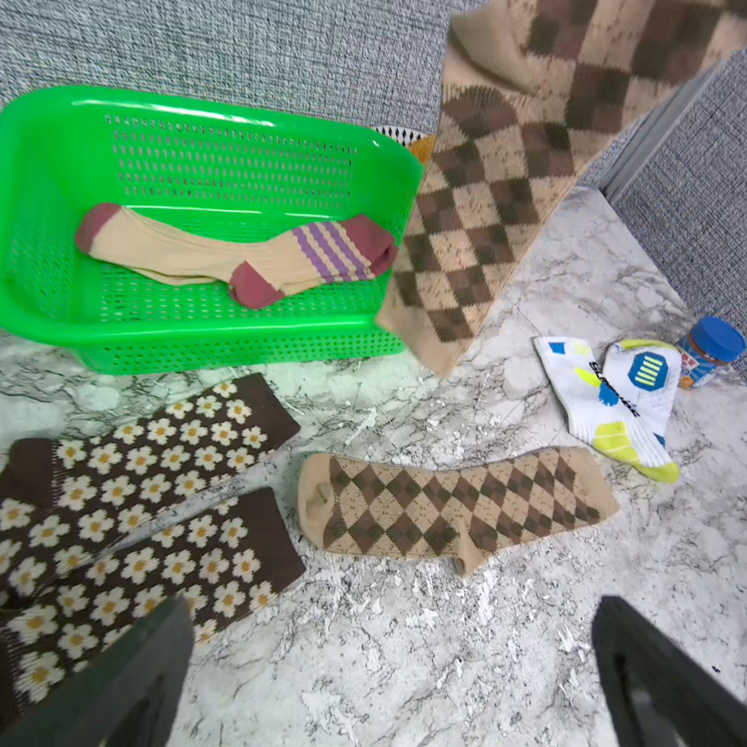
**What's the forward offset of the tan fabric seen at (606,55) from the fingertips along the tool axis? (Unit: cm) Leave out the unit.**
13.6

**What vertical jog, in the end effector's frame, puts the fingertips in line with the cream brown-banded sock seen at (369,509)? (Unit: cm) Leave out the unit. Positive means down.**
15.5

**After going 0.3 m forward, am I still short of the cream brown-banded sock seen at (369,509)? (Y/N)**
N

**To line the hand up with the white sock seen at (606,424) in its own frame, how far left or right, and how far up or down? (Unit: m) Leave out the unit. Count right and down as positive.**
[0.243, 0.158]

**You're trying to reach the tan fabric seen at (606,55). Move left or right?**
right

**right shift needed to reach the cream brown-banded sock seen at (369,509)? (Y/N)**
N

